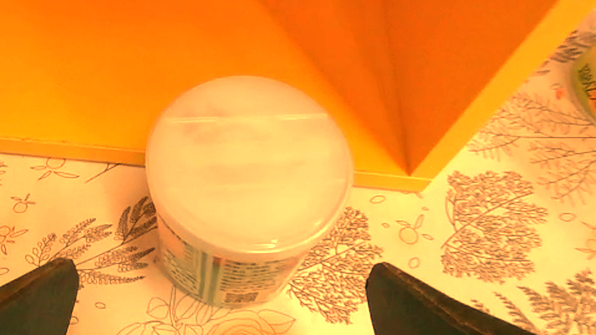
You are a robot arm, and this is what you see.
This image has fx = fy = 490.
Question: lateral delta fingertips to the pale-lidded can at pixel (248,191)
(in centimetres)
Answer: right by 1.0 centimetres

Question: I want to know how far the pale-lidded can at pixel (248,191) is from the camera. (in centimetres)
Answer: 15.2 centimetres

